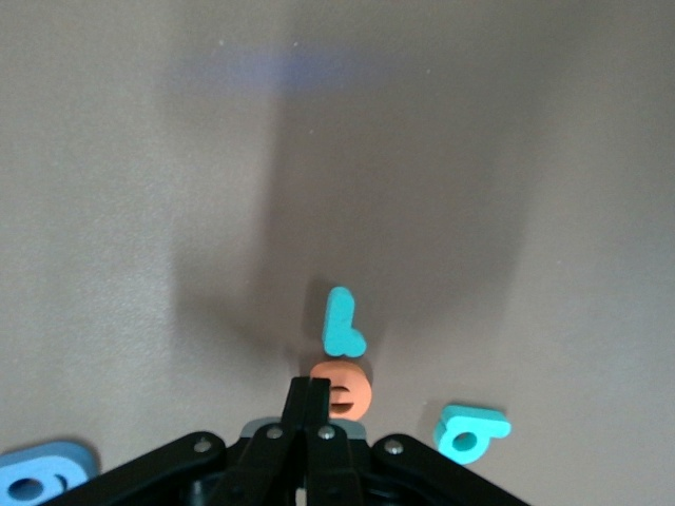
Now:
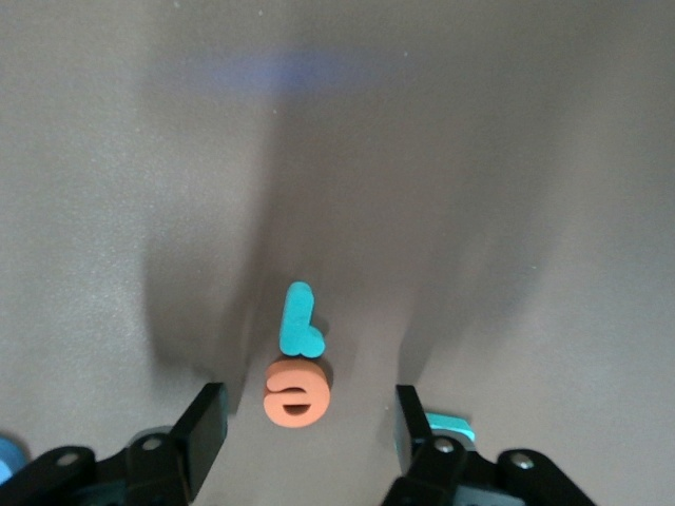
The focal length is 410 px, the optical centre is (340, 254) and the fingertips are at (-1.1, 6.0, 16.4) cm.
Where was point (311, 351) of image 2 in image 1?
[354, 351]
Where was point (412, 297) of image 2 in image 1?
[443, 298]
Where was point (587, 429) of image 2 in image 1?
[620, 417]
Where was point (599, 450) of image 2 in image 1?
[633, 438]
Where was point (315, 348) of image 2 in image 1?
[357, 348]
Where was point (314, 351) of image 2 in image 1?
[356, 351]
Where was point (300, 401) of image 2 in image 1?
[344, 399]
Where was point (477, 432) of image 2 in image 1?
[511, 423]
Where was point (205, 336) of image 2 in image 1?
[247, 338]
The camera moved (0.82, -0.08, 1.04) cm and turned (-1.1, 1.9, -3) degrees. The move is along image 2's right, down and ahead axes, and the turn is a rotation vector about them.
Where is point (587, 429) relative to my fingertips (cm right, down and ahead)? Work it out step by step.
Same point in image 1: (620, 417)
Lens distortion: small
Without the rotation = (620, 417) rotated by (1.1, -1.9, 3) degrees = (590, 418)
Parallax in y = 418 - 429 = -11 px
Pixels from centre = 418 - 254 = 164 px
Depth = (focal length · move down - pixels from centre · move ahead) / parallax = (410 · (-0.08) - 164 · 1.04) / (-11) = (-32.8 - 170.56) / (-11) = -203.36 / (-11) = 18.5 cm
Right of the camera ≈ 11.3 cm
Down from the camera ≈ 8.0 cm
Offset = (right, down, depth) - fingertips = (11.3, 8.0, 18.5) - (-1.1, 6.0, 16.4) = (12.4, 2.0, 2.1) cm
If I closed now, would that point be between the fingertips? no
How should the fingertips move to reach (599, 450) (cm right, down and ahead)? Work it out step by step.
Same point in image 1: (633, 438)
Lens distortion: small
Without the rotation = (633, 438) rotated by (1.1, -1.9, 3) degrees = (601, 439)
Parallax in y = 439 - 450 = -11 px
Pixels from centre = 439 - 254 = 185 px
Depth = (focal length · move down - pixels from centre · move ahead) / parallax = (410 · (-0.08) - 185 · 1.04) / (-11) = (-32.8 - 192.4) / (-11) = -225.2 / (-11) = 20.5 cm
Right of the camera ≈ 13.2 cm
Down from the camera ≈ 10.0 cm
Offset = (right, down, depth) - fingertips = (13.2, 10.0, 20.5) - (-1.1, 6.0, 16.4) = (14.3, 4.0, 4.1) cm
If I closed now, would that point be between the fingertips? no
